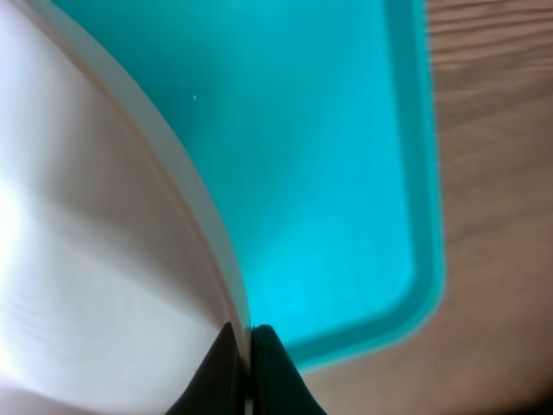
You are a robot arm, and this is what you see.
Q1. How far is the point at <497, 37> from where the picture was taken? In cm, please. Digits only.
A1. 22

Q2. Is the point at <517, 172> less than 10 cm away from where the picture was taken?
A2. Nope

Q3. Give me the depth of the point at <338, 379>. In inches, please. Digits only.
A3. 11

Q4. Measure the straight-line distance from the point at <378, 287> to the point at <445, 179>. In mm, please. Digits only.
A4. 84

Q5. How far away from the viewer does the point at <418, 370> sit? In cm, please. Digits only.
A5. 30

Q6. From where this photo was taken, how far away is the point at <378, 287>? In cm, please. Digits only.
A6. 26

